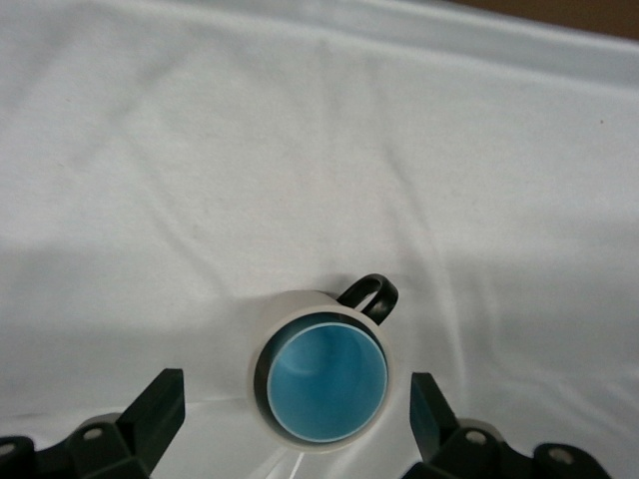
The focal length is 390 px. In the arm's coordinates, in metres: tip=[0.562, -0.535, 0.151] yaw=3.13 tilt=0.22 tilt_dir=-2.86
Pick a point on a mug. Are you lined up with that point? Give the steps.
Mug: pixel (320, 368)
Going straight down, the gripper lands at: (284, 352)
Error right in the image ≈ 0.033 m
Error up in the image ≈ -0.035 m
Image right, in the arm's axes = (cos(yaw), sin(yaw)) = (cos(3.13), sin(3.13)) = (-1.000, 0.012)
Image up, in the arm's axes = (-sin(yaw), cos(yaw)) = (-0.012, -1.000)
Move = error right × image right + error up × image up = 0.033 × (-1.000, 0.012) + (-0.035) × (-0.012, -1.000) = (-0.033, 0.035) m
Goal = tip + move = (0.562, -0.535) + (-0.033, 0.035) = (0.529, -0.500) m
Length of the move = √((-0.033)² + 0.035²) = 0.048 m
Lined up (within 0.02 m)? 0.048 ≥ 0.02, so no
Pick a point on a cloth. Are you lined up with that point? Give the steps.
Cloth: pixel (210, 157)
Going straight down, the gripper lands at: (284, 352)
Error right in the image ≈ -0.044 m
Error up in the image ≈ 0.124 m
Image right, in the arm's axes = (cos(yaw), sin(yaw)) = (cos(3.13), sin(3.13)) = (-1.000, 0.012)
Image up, in the arm's axes = (-sin(yaw), cos(yaw)) = (-0.012, -1.000)
Move = error right × image right + error up × image up = -0.044 × (-1.000, 0.012) + 0.124 × (-0.012, -1.000) = (0.043, -0.125) m
Goal = tip + move = (0.562, -0.535) + (0.043, -0.125) = (0.605, -0.660) m
Length of the move = √(0.043² + (-0.125)²) = 0.132 m
Lined up (within 0.02 m)? 0.132 ≥ 0.02, so no
